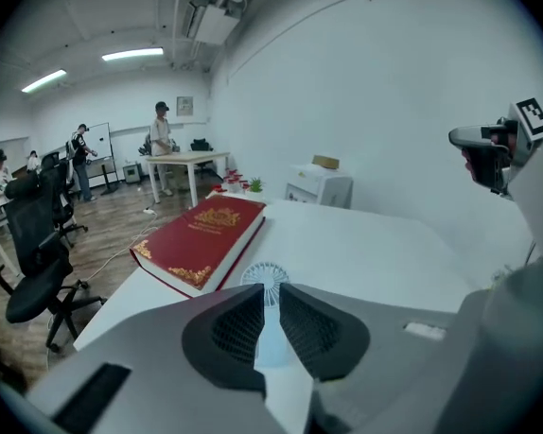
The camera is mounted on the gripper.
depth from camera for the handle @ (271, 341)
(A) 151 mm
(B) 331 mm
(A) 151 mm
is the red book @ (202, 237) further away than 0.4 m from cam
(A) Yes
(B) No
(B) No
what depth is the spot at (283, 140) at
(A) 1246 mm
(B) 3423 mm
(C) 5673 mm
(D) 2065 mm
(A) 1246 mm
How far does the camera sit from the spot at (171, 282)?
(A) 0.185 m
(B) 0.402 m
(A) 0.185 m
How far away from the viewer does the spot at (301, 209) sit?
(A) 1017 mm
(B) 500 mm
(B) 500 mm
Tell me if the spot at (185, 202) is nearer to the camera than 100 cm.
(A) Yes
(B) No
(B) No
